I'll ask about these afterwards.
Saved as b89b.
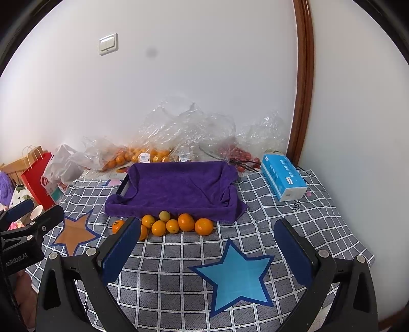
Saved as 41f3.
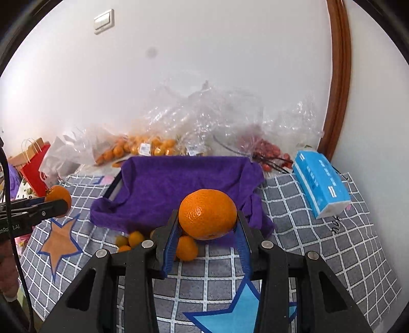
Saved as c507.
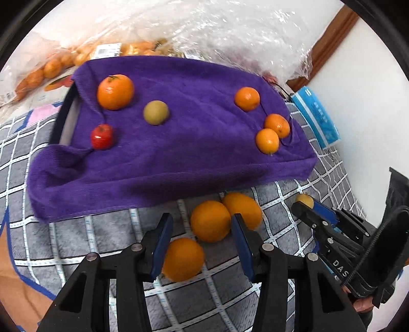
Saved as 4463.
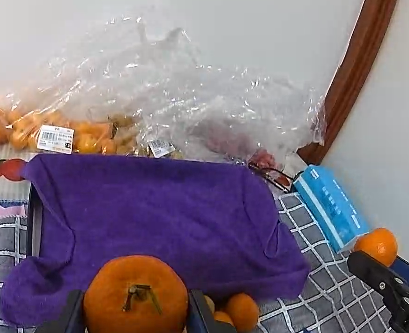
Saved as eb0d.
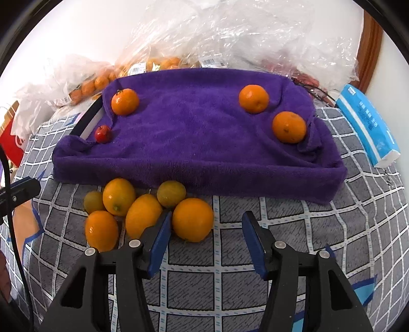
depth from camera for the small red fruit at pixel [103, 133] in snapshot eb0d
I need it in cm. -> 16.4 cm
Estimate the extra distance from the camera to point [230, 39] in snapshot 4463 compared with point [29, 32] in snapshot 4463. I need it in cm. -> 16.3 cm
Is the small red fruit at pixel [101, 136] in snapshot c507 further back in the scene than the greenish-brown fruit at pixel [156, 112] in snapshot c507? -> no
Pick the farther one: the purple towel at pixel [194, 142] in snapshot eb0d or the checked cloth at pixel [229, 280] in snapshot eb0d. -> the purple towel
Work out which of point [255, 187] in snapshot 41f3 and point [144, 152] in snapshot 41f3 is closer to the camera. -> point [255, 187] in snapshot 41f3
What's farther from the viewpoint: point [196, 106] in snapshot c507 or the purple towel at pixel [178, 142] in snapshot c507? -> point [196, 106] in snapshot c507
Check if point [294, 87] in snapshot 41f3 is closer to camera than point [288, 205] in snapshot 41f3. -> no
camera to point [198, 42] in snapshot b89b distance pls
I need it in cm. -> 42.7 cm
